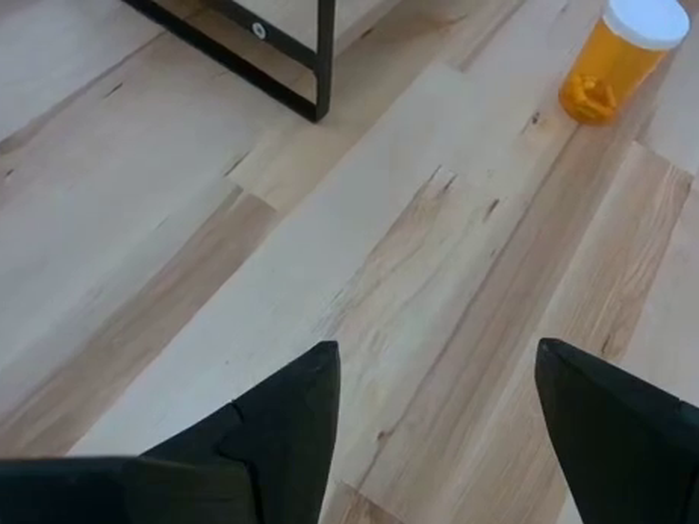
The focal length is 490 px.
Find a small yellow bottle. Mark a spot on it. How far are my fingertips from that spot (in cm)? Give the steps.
Where the fingertips would meet: at (439, 364), depth ≈ 11.0 cm
Small yellow bottle: at (642, 24), depth ≈ 25.0 cm
Forward = object depth - fingertip depth = 25.0 - 11.0 = 14.0 cm
Right of the fingertips ≈ 11.8 cm
Down from the fingertips ≈ -14.9 cm
Straight-line distance = √(forward² + right² + down²) = √(14.0² + 11.8² + (-14.9)²) = 23.6 cm
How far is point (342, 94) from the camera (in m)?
0.282
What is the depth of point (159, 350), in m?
0.204
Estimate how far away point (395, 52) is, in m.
0.304
